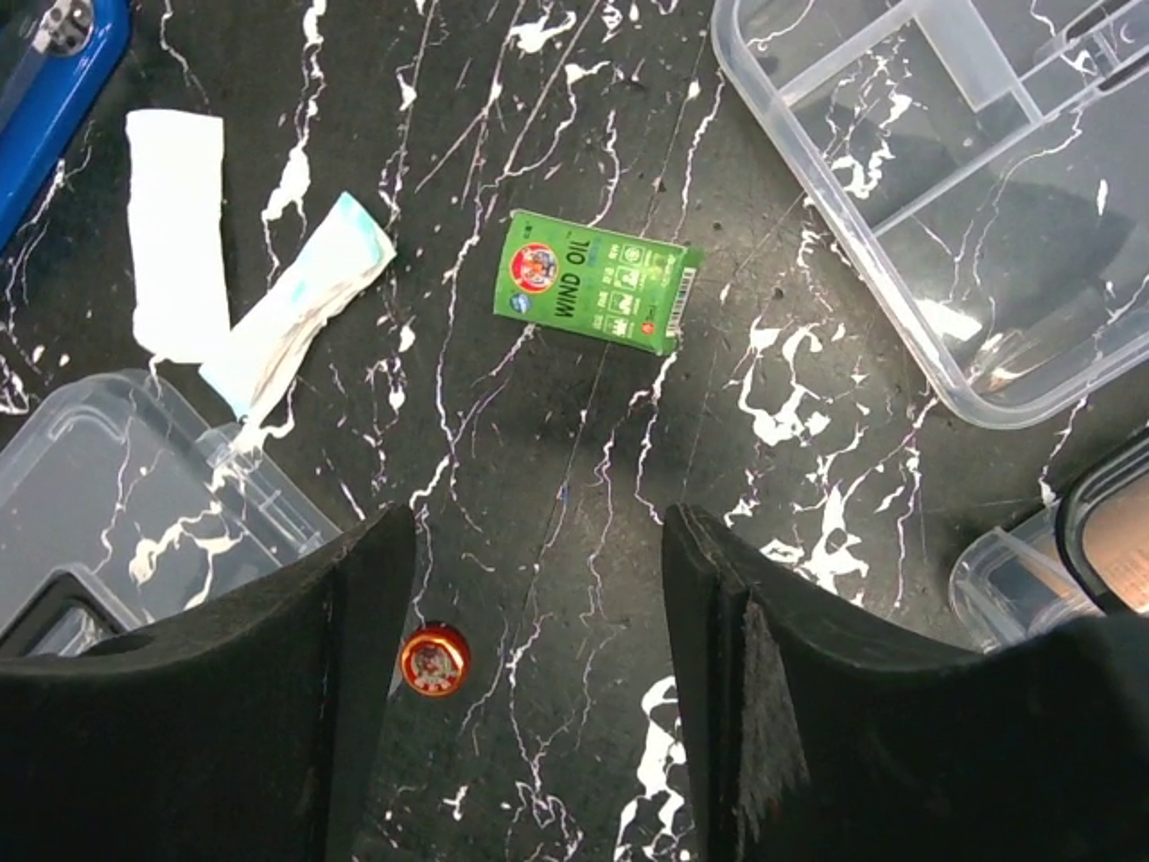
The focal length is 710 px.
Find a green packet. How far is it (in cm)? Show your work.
Location: (607, 286)
Endpoints: (502, 258), (684, 303)
Apparent span = sqrt((684 - 502)^2 + (303 - 258)^2) = 187 px
True span ≈ 5.8 cm
Distance = focal length * true span / apparent span = 710 * 5.8 / 187 = 22.0 cm
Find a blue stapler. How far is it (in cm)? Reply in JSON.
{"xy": [61, 45], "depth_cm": 24.4}
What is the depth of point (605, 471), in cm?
25.0
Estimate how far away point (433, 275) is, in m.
0.25
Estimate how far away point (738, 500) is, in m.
0.24
